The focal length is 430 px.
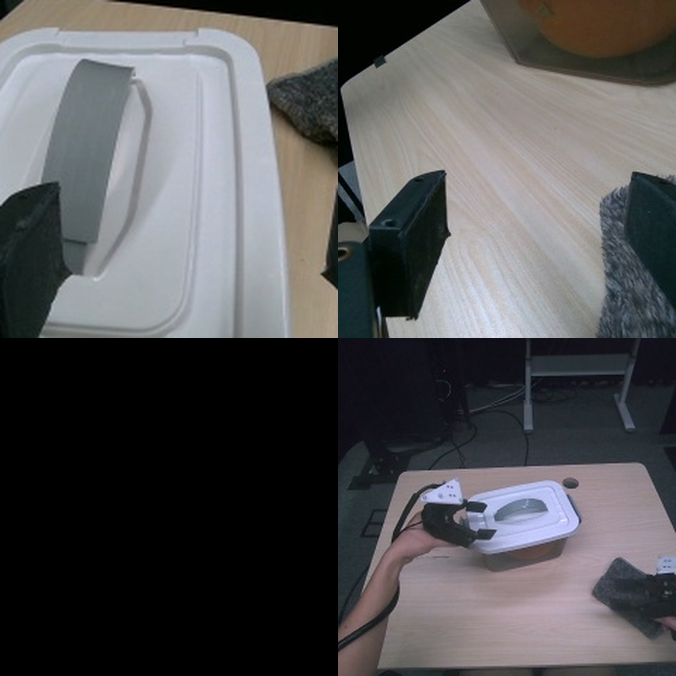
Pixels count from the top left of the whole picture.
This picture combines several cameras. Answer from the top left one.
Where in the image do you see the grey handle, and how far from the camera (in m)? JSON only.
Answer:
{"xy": [87, 144], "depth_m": 0.163}

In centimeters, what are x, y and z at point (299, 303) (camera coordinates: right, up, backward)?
(8.8, -9.1, -28.7)

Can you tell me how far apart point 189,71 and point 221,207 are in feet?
0.330

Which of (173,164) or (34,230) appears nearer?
(34,230)

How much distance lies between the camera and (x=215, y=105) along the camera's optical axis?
0.233m

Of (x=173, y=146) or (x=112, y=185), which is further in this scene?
(x=173, y=146)

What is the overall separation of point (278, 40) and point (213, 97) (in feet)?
1.051

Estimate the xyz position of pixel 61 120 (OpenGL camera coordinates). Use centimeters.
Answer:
(-4.1, 1.9, -16.5)

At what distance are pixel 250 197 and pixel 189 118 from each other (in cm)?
6.0

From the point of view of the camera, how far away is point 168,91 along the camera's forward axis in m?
0.239

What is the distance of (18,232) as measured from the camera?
75 mm

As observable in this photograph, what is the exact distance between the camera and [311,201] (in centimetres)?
34.8

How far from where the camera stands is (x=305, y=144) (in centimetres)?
39.3

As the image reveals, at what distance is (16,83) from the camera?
25.4cm

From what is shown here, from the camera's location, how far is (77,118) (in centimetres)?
16.6

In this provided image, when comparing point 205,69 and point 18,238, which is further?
point 205,69

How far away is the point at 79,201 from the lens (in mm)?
157

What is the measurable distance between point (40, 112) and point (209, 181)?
102mm
